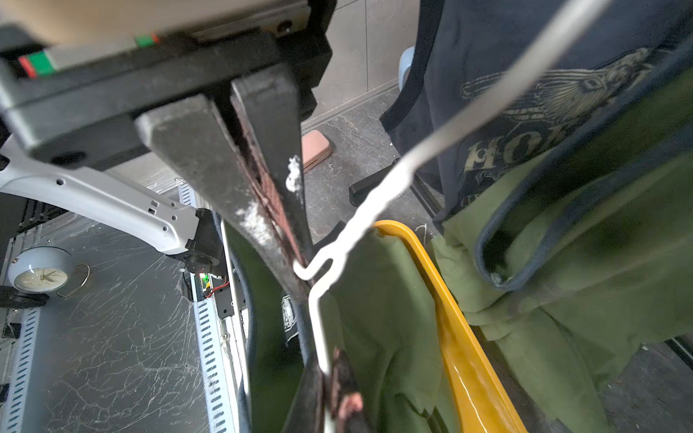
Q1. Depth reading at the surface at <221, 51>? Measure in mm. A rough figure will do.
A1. 68 mm

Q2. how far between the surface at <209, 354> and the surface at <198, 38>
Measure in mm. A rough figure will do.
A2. 489 mm

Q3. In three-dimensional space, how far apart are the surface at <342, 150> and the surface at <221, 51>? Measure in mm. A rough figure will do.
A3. 525 mm

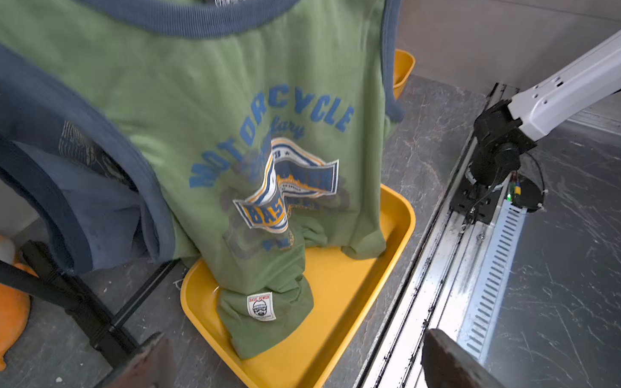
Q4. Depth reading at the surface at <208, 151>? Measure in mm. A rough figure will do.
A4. 235 mm

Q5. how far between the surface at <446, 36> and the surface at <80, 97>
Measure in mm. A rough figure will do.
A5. 838 mm

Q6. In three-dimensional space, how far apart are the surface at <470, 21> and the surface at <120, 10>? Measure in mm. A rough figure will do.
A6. 804 mm

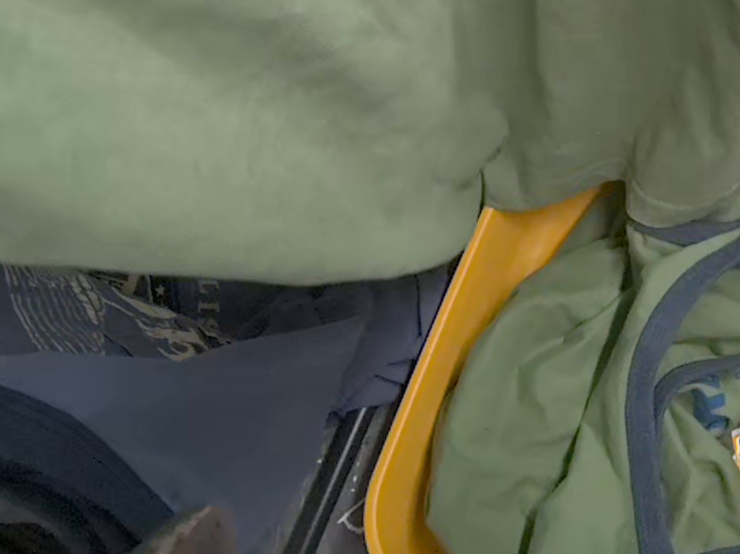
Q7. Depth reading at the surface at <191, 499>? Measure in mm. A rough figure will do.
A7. 374 mm

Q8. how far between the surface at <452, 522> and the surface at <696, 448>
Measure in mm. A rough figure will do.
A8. 151 mm

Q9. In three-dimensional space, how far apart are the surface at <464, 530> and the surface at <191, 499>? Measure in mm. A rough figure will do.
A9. 158 mm

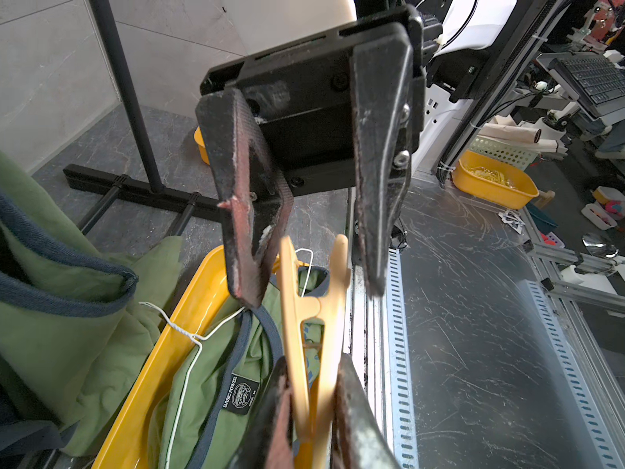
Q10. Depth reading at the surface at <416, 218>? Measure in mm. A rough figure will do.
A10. 725 mm

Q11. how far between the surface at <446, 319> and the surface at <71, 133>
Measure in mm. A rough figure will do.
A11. 987 mm

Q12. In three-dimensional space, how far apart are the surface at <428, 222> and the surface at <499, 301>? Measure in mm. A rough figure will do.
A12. 237 mm

